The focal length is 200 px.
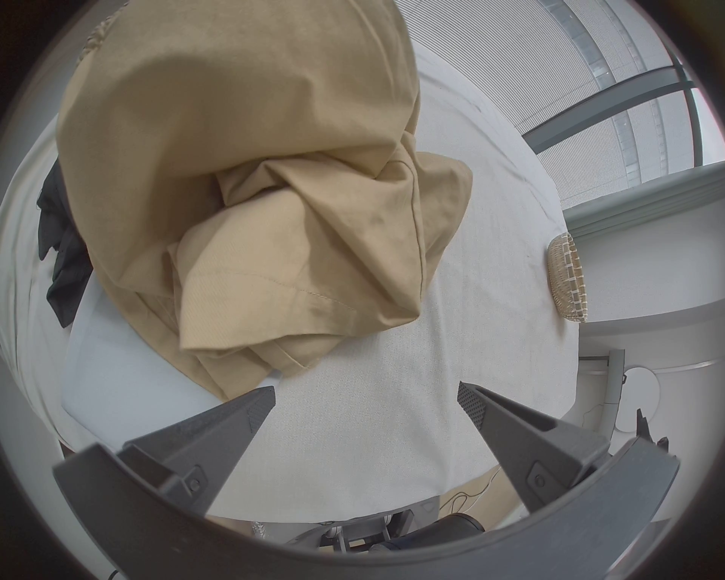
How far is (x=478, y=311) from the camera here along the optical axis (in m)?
0.249

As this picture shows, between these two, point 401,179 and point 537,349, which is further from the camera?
point 537,349

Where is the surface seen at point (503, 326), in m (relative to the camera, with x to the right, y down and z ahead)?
(0.236, 0.062, 0.276)

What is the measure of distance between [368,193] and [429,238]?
0.243 feet

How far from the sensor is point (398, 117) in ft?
0.244

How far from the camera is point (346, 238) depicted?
0.088m

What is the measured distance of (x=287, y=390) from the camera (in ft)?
0.439

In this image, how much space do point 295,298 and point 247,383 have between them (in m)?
0.070

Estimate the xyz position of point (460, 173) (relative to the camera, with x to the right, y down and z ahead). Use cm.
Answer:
(8.2, -9.6, 13.5)

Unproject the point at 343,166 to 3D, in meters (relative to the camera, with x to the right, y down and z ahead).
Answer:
(-0.008, -0.056, 0.080)

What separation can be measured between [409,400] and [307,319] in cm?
14.6

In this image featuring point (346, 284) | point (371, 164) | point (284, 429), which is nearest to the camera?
point (371, 164)

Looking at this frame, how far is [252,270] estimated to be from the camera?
6.5 cm

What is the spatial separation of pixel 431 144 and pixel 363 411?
1.242 ft

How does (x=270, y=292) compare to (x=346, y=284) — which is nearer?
(x=270, y=292)

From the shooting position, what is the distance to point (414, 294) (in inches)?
4.88

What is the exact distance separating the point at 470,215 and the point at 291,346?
0.310 metres

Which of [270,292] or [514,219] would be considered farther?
[514,219]

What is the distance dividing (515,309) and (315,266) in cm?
37.4

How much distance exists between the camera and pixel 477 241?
0.270m

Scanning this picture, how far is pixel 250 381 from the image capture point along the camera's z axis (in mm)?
105

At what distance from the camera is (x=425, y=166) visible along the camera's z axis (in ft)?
0.379

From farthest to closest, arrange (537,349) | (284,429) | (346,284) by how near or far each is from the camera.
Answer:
(537,349), (284,429), (346,284)
